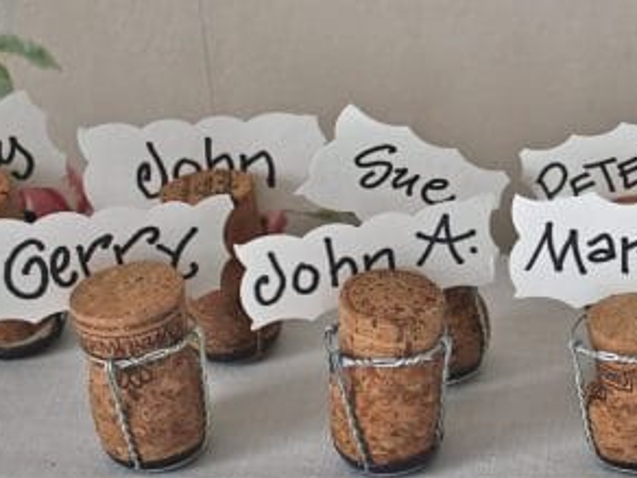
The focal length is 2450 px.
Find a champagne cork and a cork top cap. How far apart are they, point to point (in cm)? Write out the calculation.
Champagne cork: at (140, 389), depth: about 62.3 cm
Cork top cap: at (127, 297), depth: about 62.3 cm
Difference in the image plane: about 2.4 cm
Depth difference = 62.3 - 62.3 = 0.0 cm
Total distance = sqrt(difference in the image plane^2 + depth difference^2) = sqrt(2.4^2 + 0.0^2) = 2.4 cm
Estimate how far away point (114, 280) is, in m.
0.631
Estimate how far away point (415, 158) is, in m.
0.683
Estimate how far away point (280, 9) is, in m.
0.734
